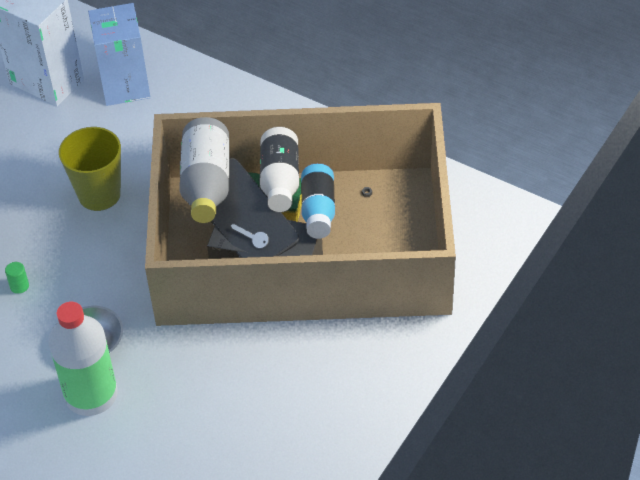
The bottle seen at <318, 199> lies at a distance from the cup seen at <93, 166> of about 1.2 ft.
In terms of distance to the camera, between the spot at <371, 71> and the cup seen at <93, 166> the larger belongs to the spot at <371, 71>.
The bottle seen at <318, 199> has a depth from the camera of 6.4 ft.
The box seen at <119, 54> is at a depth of 7.1 ft.
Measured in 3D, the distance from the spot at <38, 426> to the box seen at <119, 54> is 1.8 ft.
